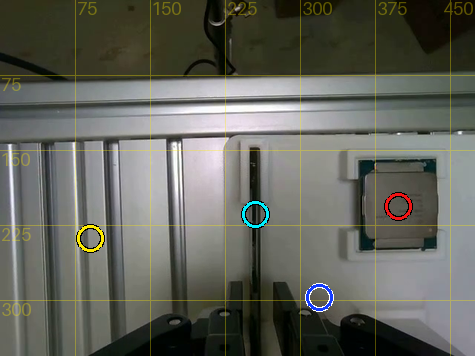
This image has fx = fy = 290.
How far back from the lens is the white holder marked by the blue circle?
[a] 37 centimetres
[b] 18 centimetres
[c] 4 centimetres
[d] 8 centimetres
[b]

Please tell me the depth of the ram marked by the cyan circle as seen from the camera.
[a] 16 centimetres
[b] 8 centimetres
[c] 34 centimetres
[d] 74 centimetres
[a]

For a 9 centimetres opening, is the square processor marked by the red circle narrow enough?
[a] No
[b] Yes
[b]

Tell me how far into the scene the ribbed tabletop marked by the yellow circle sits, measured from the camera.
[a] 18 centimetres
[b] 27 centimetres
[a]

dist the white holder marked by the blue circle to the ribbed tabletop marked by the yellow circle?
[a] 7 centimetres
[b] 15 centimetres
[b]

